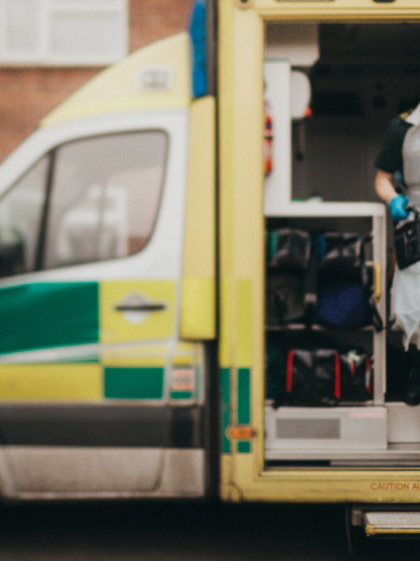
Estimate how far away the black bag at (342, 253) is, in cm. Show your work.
Opposite edges: (318, 250), (361, 250)
Real size ≈ 22.8 cm
Size in the image = 361 - 318 = 43 px
Focal length ≈ 700 px
Distance = focal length * real size / size in the image = 700 * 22.8 / 43 = 371.2 cm
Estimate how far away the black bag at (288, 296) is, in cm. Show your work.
Opposite edges: (285, 272), (285, 324)
Real size ≈ 27.8 cm
Size in the image = 324 - 272 = 52 px
Distance = focal length * real size / size in the image = 700 * 27.8 / 52 = 374.2 cm
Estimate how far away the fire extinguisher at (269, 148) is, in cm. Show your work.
Opposite edges: (268, 113), (268, 176)
Real size ≈ 31.3 cm
Size in the image = 176 - 113 = 63 px
Distance = focal length * real size / size in the image = 700 * 31.3 / 63 = 347.8 cm
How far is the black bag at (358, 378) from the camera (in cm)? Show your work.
Opposite edges: (355, 349), (356, 401)
Real size ≈ 27.2 cm
Size in the image = sqrt((356 - 355)^2 + (401 - 349)^2) = 52 px
Distance = focal length * real size / size in the image = 700 * 27.2 / 52 = 366.2 cm
